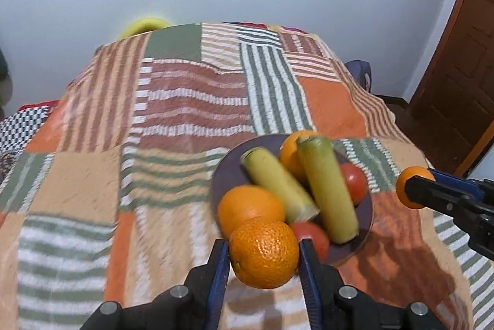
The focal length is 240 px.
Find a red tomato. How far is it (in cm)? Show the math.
Position in the image: (355, 178)
Opposite edges: (349, 162), (362, 199)
Apparent span = sqrt((362 - 349)^2 + (199 - 162)^2) = 39 px
Physical span ≈ 4.5 cm
Distance = focal length * physical span / apparent span = 240 * 4.5 / 39 = 27.7 cm
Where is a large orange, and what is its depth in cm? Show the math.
Position in the image: (263, 247)
Opposite edges: (264, 218), (264, 288)
Apparent span = 288 - 218 = 70 px
Physical span ≈ 3.4 cm
Distance = focal length * physical span / apparent span = 240 * 3.4 / 70 = 11.7 cm
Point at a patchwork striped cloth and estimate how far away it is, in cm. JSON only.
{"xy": [101, 212], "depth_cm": 22.9}
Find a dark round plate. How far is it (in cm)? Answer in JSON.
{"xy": [230, 174], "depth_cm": 28.1}
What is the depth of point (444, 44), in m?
1.332
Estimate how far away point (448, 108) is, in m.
1.502
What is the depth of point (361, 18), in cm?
119.8
